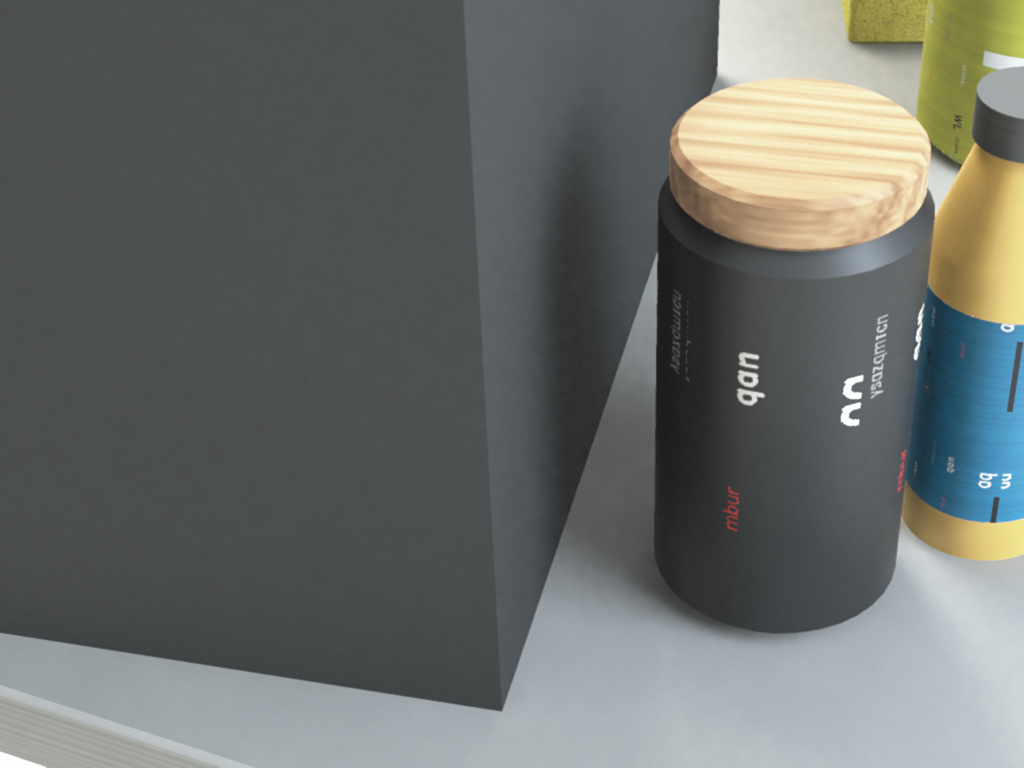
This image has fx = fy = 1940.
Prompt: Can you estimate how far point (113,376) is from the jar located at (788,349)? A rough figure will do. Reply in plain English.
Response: The jar located at (788,349) and point (113,376) are 172 mm apart.

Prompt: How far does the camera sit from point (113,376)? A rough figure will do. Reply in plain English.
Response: Measured from the camera, point (113,376) is 496 mm away.

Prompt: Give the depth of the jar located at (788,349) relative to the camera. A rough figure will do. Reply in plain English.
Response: The camera sees the jar located at (788,349) at a depth of 490 mm.

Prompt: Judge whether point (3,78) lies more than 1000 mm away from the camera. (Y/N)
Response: N

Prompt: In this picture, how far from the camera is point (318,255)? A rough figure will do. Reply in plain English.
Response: The distance between the camera and point (318,255) comes out to 457 mm.

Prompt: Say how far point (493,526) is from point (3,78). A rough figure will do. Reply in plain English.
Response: As the crow flies, point (493,526) to point (3,78) is 163 mm.

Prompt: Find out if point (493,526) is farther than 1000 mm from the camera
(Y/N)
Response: N

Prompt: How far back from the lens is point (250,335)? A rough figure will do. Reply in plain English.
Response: The distance between the lens and point (250,335) is 477 mm.

